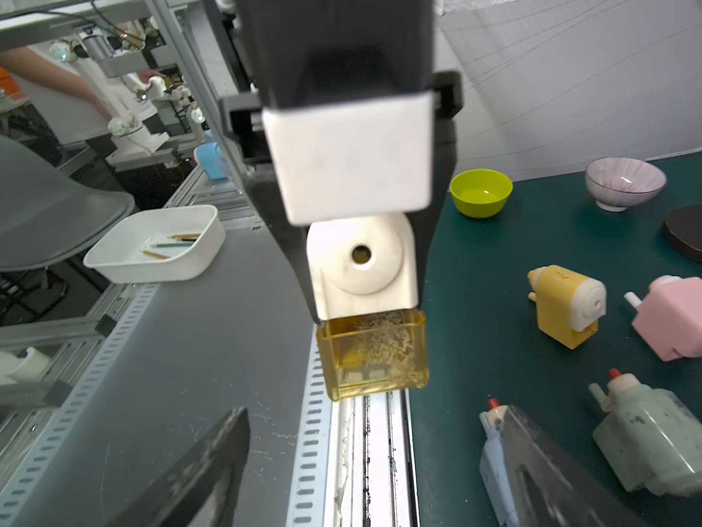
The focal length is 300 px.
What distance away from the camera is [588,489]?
2.42 inches

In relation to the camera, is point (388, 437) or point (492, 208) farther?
point (492, 208)

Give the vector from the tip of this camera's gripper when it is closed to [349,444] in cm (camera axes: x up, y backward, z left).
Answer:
(-15.0, -25.8, 0.7)

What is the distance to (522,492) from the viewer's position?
0.081 metres

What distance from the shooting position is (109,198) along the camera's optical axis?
106.3cm

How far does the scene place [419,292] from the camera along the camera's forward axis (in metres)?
0.139

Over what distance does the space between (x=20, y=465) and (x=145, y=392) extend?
0.149 metres

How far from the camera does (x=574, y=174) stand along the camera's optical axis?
0.624 m

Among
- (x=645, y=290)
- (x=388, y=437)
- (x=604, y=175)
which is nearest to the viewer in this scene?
(x=388, y=437)

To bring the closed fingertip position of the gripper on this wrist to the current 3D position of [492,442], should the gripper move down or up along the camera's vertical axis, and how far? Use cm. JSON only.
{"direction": "down", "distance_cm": 10.0}

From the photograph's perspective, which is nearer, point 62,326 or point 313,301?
point 313,301

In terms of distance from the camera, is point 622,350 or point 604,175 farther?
point 604,175

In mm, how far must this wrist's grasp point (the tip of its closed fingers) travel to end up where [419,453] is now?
292

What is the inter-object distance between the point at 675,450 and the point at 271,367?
43.8cm

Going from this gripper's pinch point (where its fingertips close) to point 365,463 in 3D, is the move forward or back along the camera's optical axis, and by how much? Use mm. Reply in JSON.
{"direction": "forward", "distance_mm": 242}

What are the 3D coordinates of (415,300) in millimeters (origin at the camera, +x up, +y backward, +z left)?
(-15, -131, -30)

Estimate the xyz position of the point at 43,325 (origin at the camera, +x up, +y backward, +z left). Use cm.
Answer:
(-10.5, -58.8, 56.1)

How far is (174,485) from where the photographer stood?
0.068 meters

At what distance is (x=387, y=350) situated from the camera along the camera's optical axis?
0.140 m

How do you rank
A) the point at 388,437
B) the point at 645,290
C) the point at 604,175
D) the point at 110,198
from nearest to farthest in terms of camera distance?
1. the point at 388,437
2. the point at 645,290
3. the point at 604,175
4. the point at 110,198

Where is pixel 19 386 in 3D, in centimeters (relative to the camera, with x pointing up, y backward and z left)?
(-17.2, -49.1, 49.9)

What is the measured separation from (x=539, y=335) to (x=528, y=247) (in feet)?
0.567

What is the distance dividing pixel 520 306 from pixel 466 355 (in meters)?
0.117

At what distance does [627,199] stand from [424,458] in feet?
1.670

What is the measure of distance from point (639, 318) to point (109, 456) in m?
0.699

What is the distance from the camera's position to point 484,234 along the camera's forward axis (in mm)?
547

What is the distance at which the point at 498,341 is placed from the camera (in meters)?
0.401
